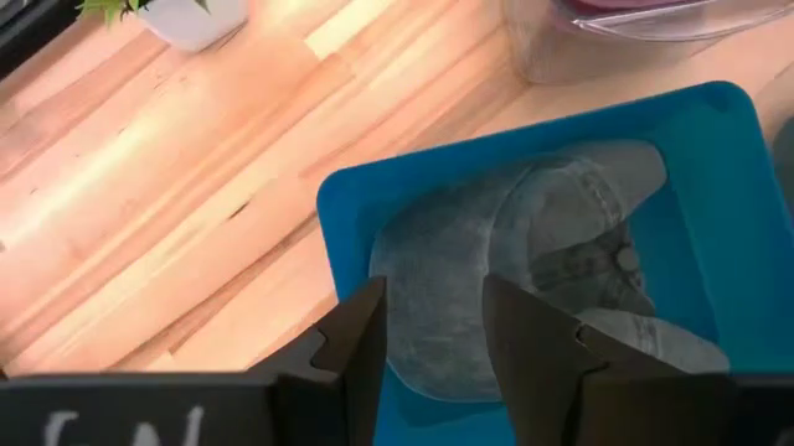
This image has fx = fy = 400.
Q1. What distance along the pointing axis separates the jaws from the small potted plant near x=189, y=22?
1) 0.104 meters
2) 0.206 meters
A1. 2)

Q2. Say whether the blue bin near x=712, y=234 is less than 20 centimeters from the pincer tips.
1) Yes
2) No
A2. 2)

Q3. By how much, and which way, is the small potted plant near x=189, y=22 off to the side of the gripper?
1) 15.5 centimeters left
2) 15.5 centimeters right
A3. 1)

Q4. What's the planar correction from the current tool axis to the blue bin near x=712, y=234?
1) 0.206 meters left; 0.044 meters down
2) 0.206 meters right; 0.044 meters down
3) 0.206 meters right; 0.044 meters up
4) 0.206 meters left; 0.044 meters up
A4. 2)

